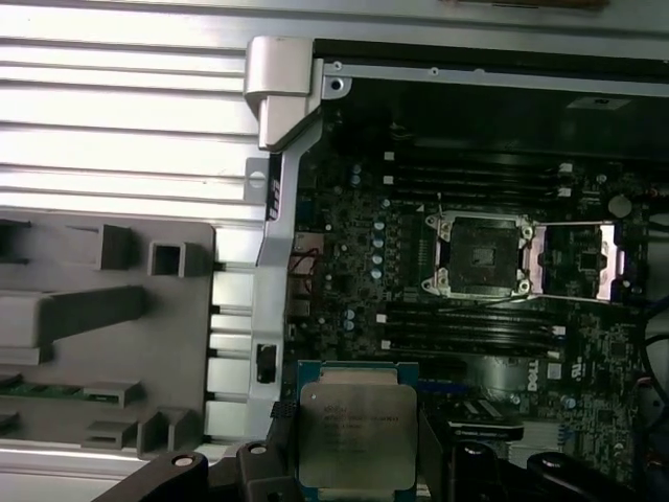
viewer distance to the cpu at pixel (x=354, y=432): 15 cm
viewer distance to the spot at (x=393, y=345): 36 cm
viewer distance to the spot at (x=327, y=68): 21 cm
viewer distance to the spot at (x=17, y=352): 37 cm
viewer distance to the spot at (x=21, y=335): 24 cm
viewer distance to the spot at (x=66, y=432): 37 cm
